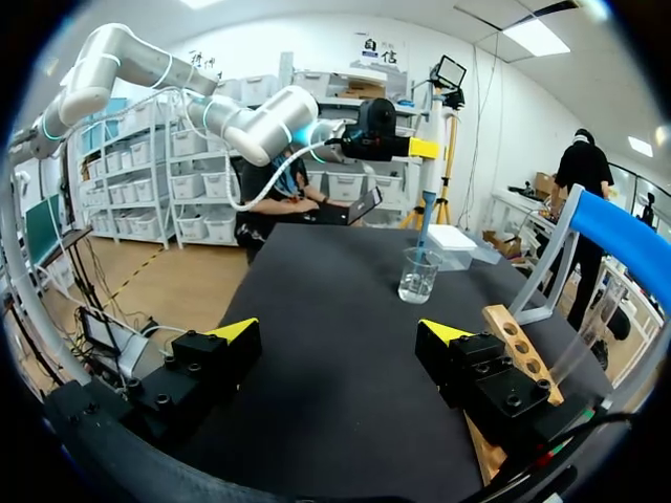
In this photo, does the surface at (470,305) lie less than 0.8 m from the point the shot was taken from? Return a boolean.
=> true
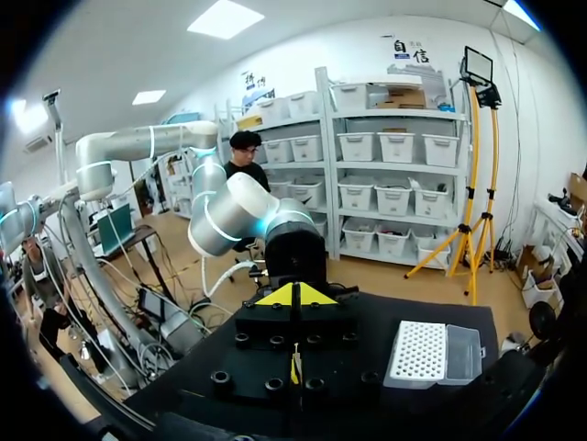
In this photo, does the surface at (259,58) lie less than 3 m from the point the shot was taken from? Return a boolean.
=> true
